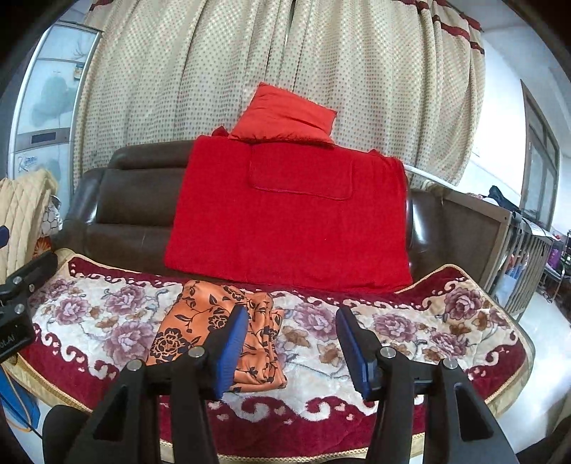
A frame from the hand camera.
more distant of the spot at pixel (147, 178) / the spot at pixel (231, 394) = the spot at pixel (147, 178)
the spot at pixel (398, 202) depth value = 82.4 centimeters
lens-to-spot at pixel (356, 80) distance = 82.1 centimeters
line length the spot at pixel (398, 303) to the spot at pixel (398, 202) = 42.0 centimeters
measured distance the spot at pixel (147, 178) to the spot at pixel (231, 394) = 79.8 centimeters
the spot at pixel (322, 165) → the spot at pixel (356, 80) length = 56.6 centimeters
